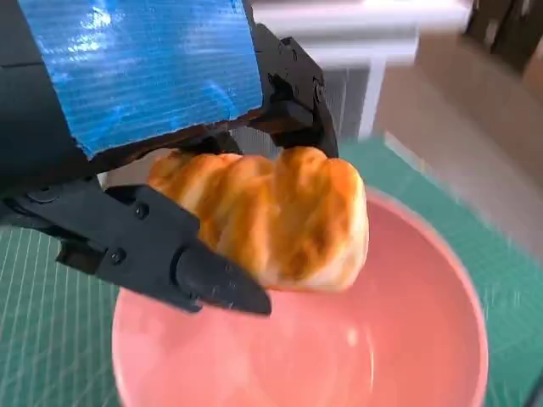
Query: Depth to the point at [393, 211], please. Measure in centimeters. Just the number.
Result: 21
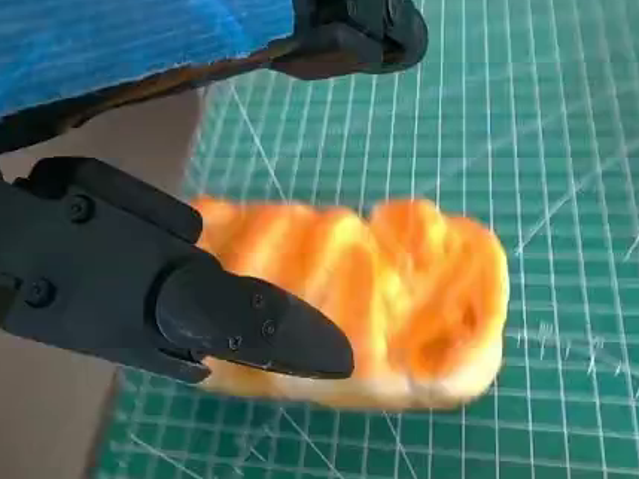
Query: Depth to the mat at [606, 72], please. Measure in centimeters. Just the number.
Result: 24
